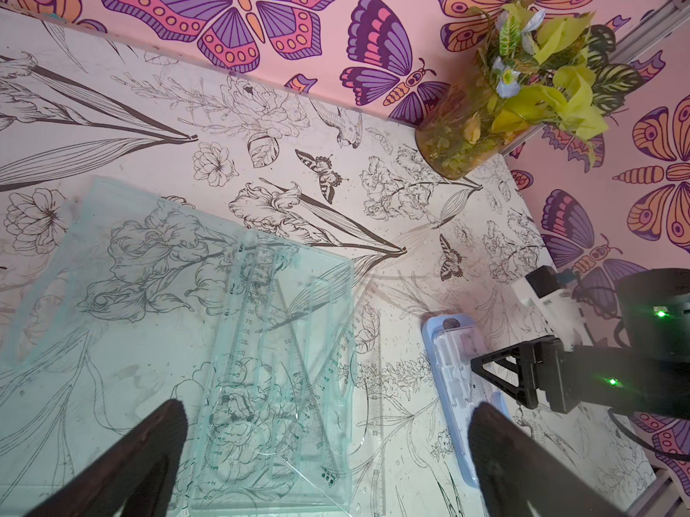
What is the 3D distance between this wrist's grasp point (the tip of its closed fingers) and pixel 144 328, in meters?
0.250

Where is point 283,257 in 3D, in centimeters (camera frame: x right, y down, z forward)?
(-7.9, -0.1, 36.4)

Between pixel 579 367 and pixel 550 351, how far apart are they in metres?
0.033

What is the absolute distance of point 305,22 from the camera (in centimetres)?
43.8

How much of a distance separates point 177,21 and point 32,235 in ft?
1.086

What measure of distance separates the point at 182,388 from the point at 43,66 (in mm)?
372

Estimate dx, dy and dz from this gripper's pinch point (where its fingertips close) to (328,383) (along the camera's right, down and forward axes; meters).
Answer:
(-0.015, 0.084, 0.236)

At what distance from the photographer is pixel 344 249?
1.377 feet

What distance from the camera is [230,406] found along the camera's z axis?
0.276 m

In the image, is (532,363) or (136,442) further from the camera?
(532,363)

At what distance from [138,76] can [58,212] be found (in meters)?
0.205

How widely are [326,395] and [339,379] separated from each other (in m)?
0.022

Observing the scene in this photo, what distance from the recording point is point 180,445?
91mm

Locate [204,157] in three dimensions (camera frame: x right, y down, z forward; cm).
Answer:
(-18.2, -12.2, 36.4)

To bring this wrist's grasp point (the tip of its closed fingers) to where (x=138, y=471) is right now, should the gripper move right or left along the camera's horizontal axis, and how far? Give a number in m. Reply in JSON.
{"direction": "left", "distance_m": 0.046}

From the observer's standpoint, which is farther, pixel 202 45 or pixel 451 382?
pixel 202 45

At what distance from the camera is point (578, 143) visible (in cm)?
69.4

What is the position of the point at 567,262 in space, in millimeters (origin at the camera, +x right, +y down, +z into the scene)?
(519, 8, 710)

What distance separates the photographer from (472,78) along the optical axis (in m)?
0.512

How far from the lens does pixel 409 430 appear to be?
35.9 cm

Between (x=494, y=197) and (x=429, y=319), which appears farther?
(x=494, y=197)

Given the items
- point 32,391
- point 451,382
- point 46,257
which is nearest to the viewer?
point 32,391

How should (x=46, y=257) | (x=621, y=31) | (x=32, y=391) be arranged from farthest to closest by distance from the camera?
1. (x=621, y=31)
2. (x=46, y=257)
3. (x=32, y=391)

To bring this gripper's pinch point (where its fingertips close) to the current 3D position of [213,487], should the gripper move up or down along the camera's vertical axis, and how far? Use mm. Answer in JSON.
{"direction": "down", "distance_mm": 136}

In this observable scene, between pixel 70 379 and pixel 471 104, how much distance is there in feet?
2.087

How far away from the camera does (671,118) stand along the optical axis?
573 mm

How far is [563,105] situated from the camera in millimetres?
440
